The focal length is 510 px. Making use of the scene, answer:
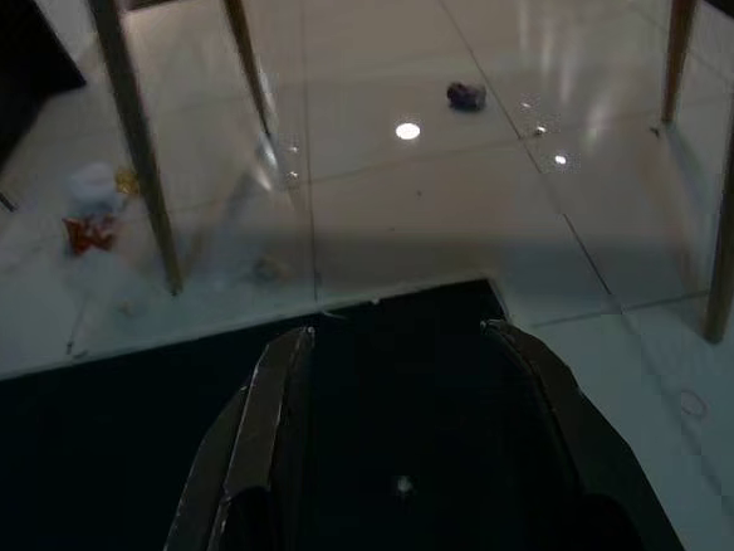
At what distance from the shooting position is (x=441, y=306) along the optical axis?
3.128ft

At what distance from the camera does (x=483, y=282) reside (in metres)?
0.98

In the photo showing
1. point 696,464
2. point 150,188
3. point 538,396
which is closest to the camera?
point 538,396

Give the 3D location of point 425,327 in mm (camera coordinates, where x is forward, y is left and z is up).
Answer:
(929, -105, -94)

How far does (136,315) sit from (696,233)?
112.3cm

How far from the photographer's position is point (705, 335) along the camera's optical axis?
843 mm

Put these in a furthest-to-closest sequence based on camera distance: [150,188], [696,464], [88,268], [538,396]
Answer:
1. [88,268]
2. [150,188]
3. [696,464]
4. [538,396]

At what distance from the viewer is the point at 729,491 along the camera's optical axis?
698 mm

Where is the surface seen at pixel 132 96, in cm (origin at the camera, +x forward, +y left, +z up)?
(80.4, 37.3, 28.5)

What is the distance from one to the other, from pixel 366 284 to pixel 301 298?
0.13m

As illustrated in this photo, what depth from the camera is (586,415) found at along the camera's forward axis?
0.261 feet

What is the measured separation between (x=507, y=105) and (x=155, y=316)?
1.01 m

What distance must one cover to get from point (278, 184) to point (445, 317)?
0.59 m

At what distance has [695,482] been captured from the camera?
71.0 cm

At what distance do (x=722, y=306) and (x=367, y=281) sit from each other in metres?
0.59

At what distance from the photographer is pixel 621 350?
850mm

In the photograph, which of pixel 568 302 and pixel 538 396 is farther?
pixel 568 302

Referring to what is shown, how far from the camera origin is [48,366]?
1015 millimetres

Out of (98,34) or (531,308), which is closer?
(98,34)

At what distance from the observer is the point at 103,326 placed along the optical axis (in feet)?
3.48

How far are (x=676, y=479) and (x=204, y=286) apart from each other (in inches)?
35.45

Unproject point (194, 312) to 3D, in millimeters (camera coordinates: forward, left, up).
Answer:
(1046, 354, -76)

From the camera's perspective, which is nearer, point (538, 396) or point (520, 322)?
point (538, 396)
